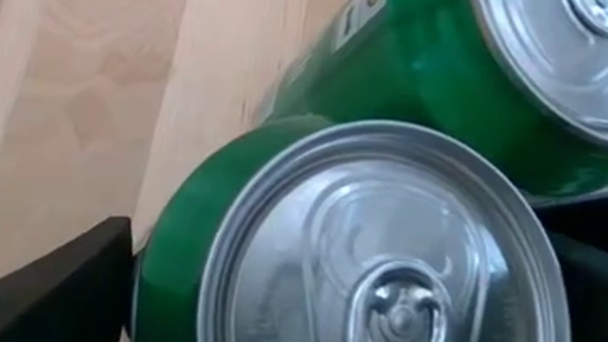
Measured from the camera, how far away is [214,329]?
71 mm

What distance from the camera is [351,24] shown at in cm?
12.1

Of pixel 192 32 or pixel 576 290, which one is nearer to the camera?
pixel 576 290

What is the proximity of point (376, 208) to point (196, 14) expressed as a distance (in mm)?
148

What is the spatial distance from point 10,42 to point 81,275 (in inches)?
5.06

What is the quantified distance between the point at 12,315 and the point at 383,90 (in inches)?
2.96

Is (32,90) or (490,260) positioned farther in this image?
(32,90)

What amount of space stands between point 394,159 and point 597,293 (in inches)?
1.37

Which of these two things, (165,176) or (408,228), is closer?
(408,228)

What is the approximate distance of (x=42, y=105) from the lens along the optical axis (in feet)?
0.579

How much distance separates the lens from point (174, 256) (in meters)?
0.081

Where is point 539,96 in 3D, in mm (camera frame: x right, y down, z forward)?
(38, -12, 91)

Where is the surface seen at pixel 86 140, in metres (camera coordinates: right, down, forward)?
(-0.073, -0.010, 0.179)

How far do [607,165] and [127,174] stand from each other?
0.139m

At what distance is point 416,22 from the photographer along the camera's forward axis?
10.0 centimetres

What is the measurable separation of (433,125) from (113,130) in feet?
0.390

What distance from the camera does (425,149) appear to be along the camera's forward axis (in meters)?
0.080

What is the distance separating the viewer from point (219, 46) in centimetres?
20.2

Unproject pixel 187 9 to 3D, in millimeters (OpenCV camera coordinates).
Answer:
(-43, -60, 200)

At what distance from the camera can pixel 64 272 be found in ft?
0.266

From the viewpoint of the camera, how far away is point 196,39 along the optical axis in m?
0.199
